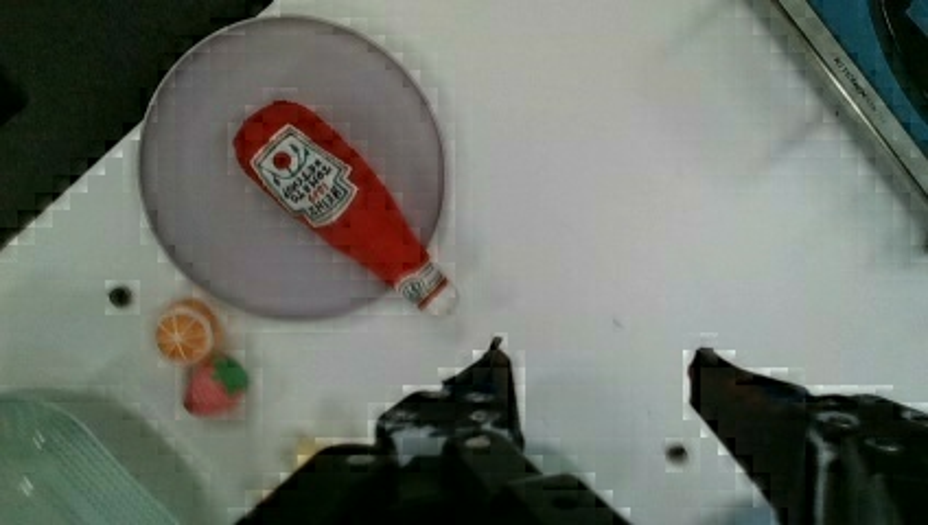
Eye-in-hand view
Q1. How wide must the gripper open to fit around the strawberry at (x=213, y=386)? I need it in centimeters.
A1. Around 4 centimeters, I'd say.

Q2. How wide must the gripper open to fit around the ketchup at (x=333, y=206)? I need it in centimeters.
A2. Around 6 centimeters, I'd say.

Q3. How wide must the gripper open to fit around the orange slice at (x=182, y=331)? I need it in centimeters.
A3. Around 5 centimeters, I'd say.

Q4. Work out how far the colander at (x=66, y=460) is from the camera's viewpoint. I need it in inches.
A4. Looks like 20 inches.

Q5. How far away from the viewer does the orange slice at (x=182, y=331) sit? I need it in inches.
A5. 21 inches or so.

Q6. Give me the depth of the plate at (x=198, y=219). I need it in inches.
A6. Roughly 21 inches.

